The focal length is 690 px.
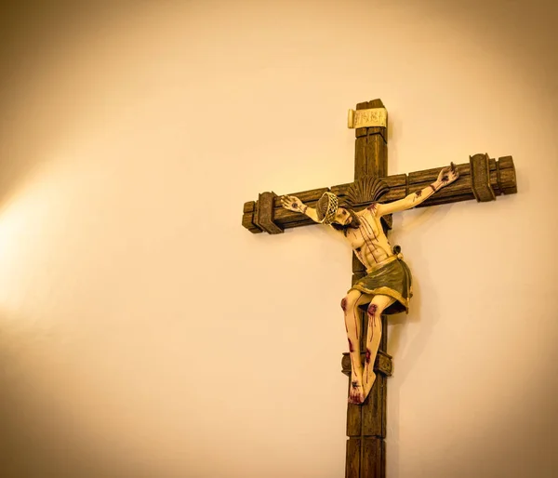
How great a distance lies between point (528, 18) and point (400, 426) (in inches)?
84.0

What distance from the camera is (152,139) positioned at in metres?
4.25

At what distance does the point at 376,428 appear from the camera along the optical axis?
279 cm

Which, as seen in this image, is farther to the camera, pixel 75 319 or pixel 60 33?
pixel 60 33

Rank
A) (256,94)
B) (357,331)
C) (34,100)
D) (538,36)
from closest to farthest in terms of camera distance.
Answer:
(357,331) < (538,36) < (256,94) < (34,100)

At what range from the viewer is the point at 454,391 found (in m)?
2.84

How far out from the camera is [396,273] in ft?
9.53

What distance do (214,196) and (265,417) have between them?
128 centimetres

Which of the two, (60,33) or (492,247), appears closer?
(492,247)

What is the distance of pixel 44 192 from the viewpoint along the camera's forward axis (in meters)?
4.54

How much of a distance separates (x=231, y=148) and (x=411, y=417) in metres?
1.83

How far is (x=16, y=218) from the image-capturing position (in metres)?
4.55

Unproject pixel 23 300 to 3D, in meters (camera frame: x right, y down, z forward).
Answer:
(-1.56, 0.38, 4.20)

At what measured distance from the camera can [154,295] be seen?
375 cm

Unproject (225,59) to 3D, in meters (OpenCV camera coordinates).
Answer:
(-0.33, -1.12, 4.29)

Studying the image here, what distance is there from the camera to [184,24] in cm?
460

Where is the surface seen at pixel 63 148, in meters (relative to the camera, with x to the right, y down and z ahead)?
(-1.45, -0.61, 4.62)

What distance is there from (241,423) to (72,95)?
278cm

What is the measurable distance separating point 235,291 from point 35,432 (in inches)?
53.8

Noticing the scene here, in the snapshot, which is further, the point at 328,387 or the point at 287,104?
the point at 287,104

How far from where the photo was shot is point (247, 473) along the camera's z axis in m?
3.11

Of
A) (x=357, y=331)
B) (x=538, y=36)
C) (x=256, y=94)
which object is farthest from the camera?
(x=256, y=94)

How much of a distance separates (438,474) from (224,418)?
1038 mm
